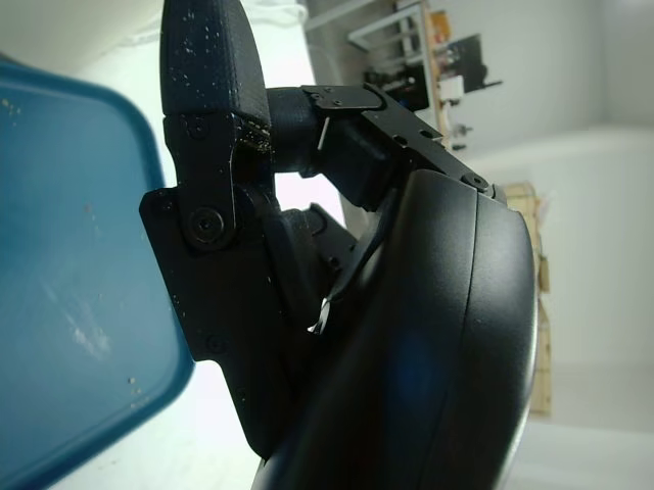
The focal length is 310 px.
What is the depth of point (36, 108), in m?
0.186
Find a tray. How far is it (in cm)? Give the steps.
Position in the image: (71, 286)
Endpoints: (96, 86), (96, 453)
Size in pixels = 453 - 86 = 367 px
Physical size ≈ 25.1 cm
Depth = focal length · physical size / size in pixels = 310 · 25.1 / 367 = 21.2 cm
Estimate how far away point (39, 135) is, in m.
0.187
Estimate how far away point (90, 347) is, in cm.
20.5
